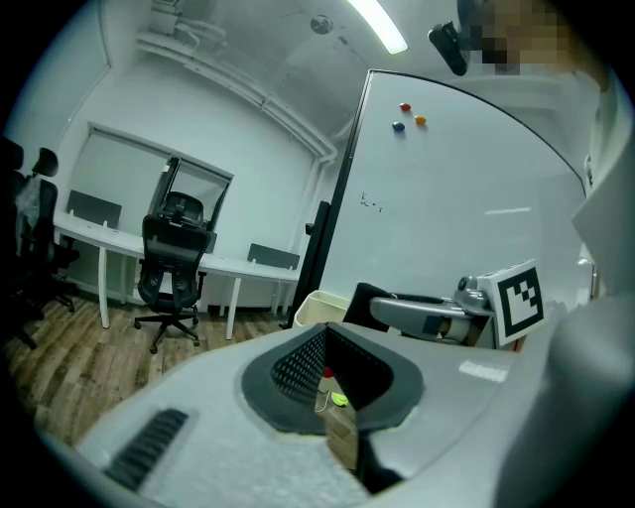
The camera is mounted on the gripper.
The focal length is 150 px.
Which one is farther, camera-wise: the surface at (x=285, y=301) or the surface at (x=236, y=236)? The farther one is the surface at (x=285, y=301).
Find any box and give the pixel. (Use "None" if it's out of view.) (x=315, y=302)
